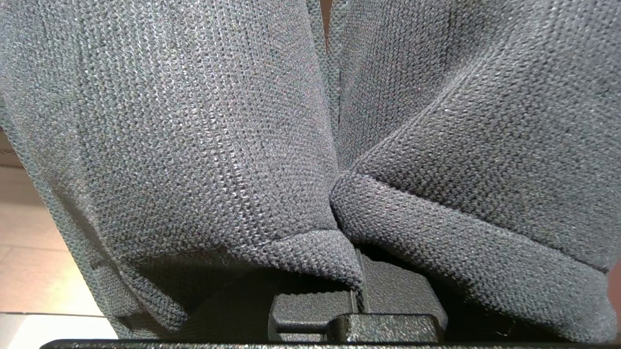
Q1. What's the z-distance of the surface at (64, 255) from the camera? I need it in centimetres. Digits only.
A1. 76.1

